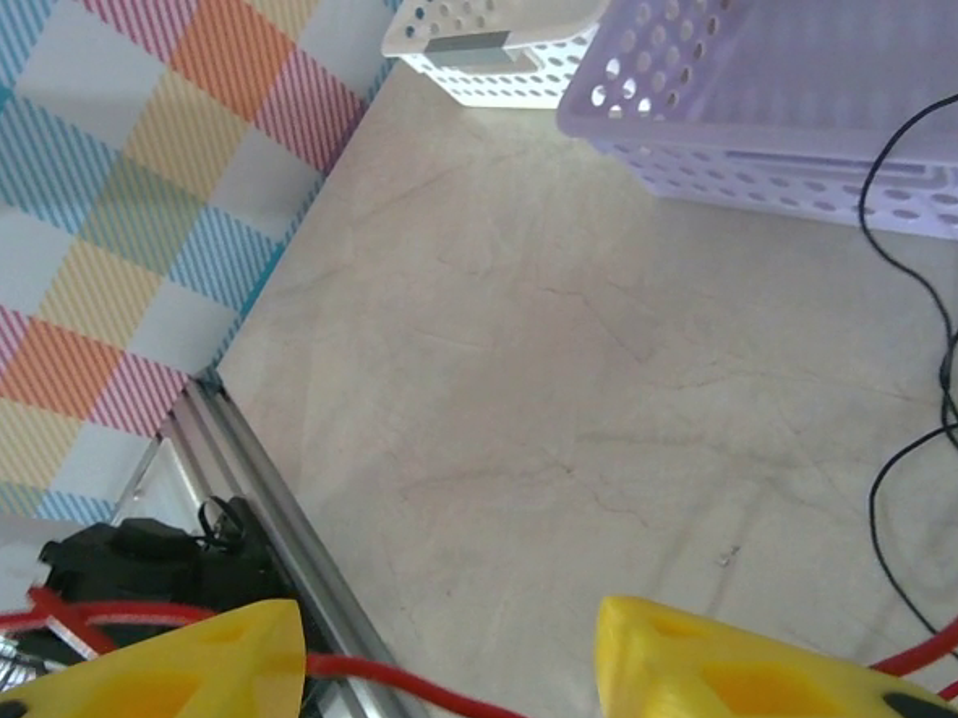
### In the picture, is moving to the lilac basket at pixel (x=741, y=104) from the centre a move towards or away from the left edge?
A. away from
B. towards
A

### If the lilac basket at pixel (x=741, y=104) is the target, which direction of camera turn would worsen the aim, left or right?
A. left
B. right
A

